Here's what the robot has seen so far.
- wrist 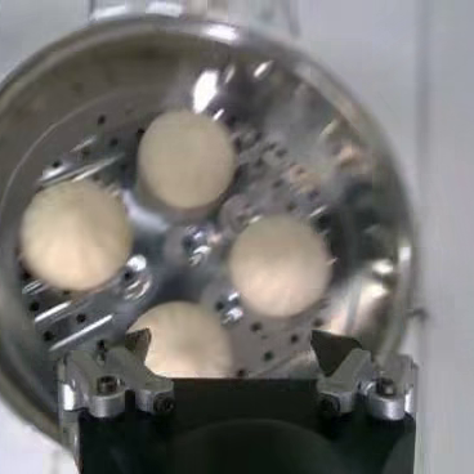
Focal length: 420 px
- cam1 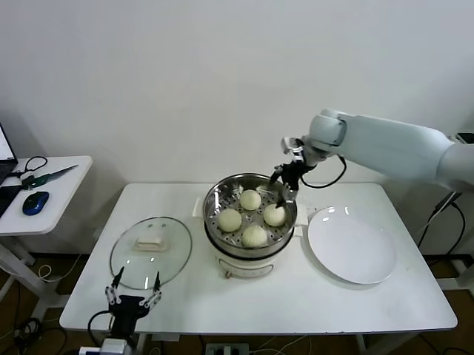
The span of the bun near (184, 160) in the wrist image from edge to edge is 7.4 centimetres.
